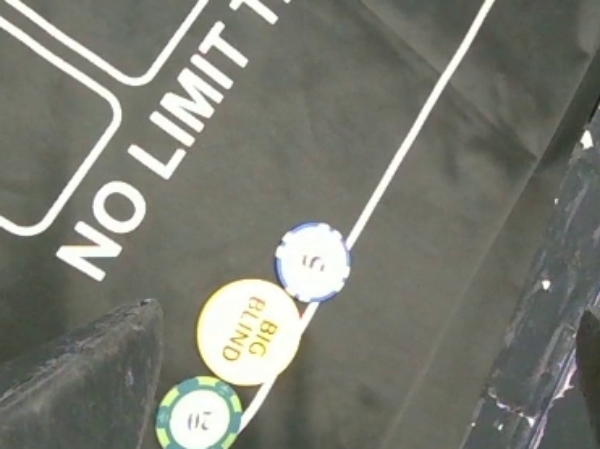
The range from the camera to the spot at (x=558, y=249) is 41.8 cm.
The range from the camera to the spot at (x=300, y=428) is 35.0 cm.
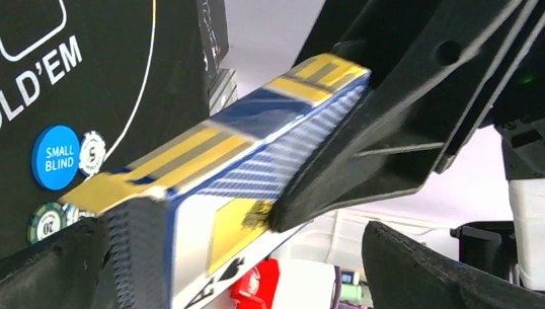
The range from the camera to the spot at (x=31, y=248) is 10.7 cm.
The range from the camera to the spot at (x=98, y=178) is 9.4 cm.
